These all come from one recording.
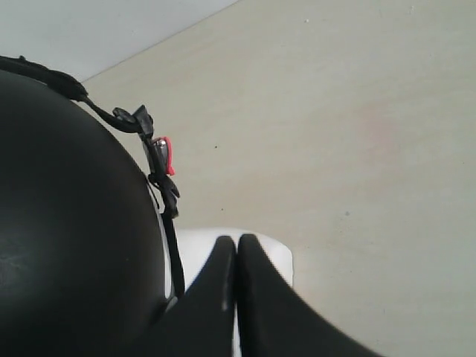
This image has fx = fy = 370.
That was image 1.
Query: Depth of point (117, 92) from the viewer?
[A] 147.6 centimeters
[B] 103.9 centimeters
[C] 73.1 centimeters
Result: C
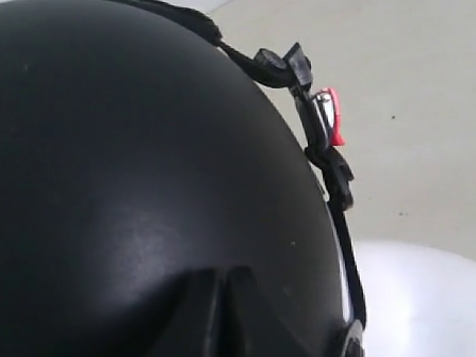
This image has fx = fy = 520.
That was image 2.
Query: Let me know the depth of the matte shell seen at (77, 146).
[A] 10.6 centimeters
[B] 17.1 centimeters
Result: A
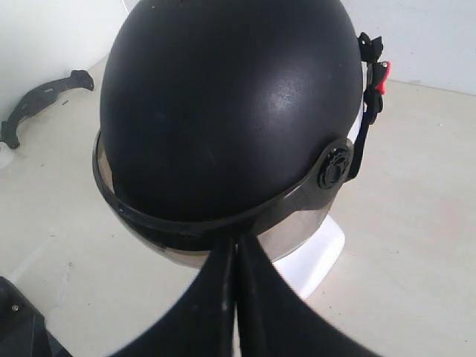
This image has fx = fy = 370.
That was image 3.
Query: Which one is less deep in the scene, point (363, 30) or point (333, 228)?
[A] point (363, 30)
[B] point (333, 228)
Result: B
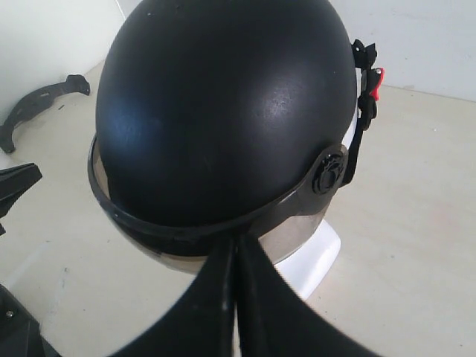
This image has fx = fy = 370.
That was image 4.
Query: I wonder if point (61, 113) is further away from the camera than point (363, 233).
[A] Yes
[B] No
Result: A
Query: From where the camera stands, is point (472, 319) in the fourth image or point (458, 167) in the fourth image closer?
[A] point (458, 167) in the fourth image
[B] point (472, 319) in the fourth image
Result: B
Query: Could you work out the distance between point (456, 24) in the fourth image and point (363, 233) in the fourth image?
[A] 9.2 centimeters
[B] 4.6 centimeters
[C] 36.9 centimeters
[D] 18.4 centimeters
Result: C
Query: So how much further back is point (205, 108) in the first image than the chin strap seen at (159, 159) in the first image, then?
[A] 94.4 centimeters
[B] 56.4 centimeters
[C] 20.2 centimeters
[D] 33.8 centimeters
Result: D
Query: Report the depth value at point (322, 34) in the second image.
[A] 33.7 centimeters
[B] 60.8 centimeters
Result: B
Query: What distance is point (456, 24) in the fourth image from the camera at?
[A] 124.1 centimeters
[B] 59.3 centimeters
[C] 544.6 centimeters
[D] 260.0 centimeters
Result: B
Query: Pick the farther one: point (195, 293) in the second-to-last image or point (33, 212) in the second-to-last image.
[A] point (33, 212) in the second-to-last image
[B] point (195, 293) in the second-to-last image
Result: A
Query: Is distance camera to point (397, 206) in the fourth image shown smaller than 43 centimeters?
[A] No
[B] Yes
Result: A
